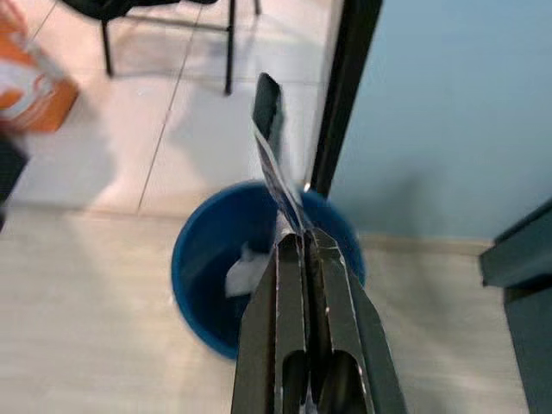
[request] whats closer to the camera the surface at column 30, row 41 or the surface at column 465, row 35
[reply] surface at column 465, row 35
[request] Is it the case that the surface at column 150, row 249 lies farther from the camera than the surface at column 430, row 47? Yes or no?
[reply] Yes
[request] The surface at column 106, row 277 — depth? Measure in inches. Number only.
[reply] 33
[request] Which is nearest the camera out of the surface at column 191, row 109 and the surface at column 146, row 298?
[reply] surface at column 146, row 298
[request] How distant is the surface at column 191, row 109 from the surface at column 106, row 277? Measure in inches. Number only.
[reply] 22
[request] I need the actual distance from the surface at column 150, row 249 to the surface at column 30, row 41, not the on-screen one. Measure in inches. Number only.
[reply] 25
